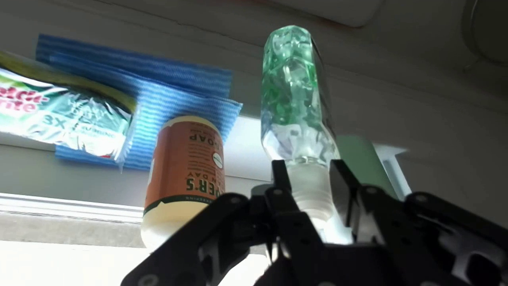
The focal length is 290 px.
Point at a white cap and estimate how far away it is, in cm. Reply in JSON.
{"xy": [309, 177], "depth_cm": 16.7}
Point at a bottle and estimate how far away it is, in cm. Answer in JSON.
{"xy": [297, 131], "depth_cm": 17.7}
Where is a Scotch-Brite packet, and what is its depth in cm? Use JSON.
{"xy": [62, 110], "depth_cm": 24.3}
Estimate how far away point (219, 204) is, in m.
0.115
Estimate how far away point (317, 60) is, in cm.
21.3
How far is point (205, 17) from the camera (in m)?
0.406
